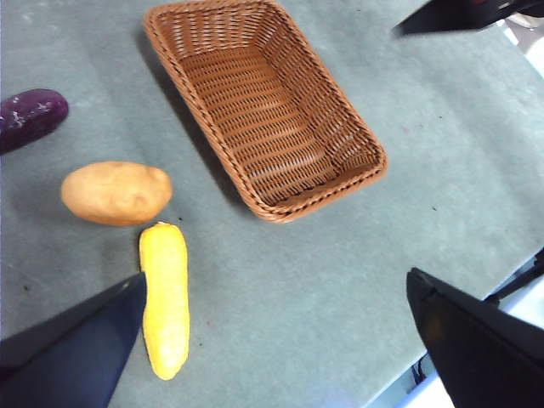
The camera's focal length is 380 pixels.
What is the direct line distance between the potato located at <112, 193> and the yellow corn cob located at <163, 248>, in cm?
7

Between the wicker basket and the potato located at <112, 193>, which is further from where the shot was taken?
wicker basket

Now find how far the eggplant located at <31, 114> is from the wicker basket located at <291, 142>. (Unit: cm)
29

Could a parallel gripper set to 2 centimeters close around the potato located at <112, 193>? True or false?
False

